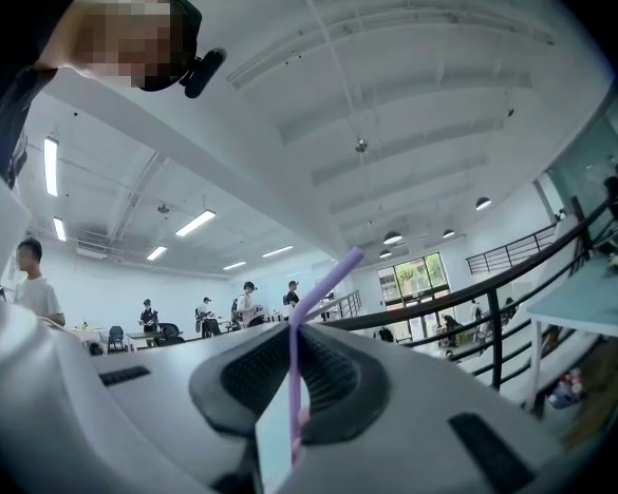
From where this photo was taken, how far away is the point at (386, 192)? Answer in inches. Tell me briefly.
The depth of the point at (386, 192) is 177.7 inches.
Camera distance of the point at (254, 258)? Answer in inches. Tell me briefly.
From where the picture was taken, the point at (254, 258) is about 257.5 inches away.
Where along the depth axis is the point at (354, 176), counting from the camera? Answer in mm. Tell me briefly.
From the lens, the point at (354, 176) is about 3783 millimetres away.
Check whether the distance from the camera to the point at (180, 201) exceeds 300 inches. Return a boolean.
false
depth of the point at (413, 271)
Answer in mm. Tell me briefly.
The point at (413, 271) is at a depth of 6287 millimetres.
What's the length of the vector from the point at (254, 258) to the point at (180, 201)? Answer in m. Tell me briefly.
Straight-line distance, the point at (254, 258) to the point at (180, 201): 3.931 metres.
